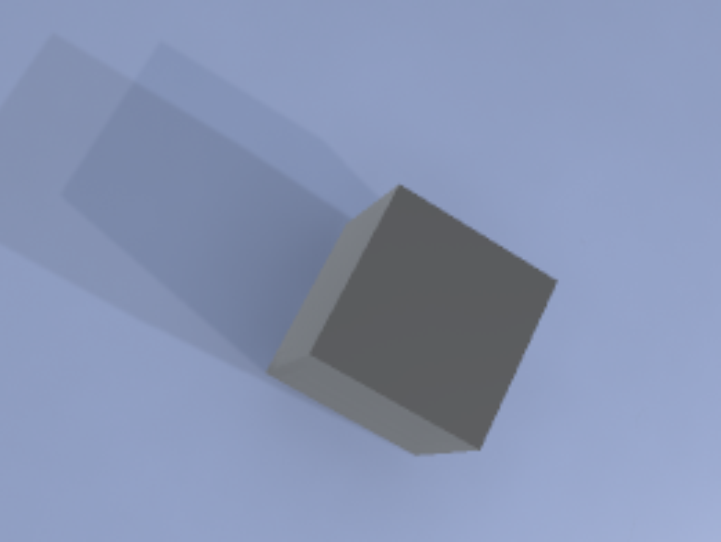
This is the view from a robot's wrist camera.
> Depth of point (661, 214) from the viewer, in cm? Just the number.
36.3
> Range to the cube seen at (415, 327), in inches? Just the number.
11.2
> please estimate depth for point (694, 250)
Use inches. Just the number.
14.4
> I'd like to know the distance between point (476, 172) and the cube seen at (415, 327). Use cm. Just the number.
7.9
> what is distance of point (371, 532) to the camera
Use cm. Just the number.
32.1
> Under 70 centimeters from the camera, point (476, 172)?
Yep
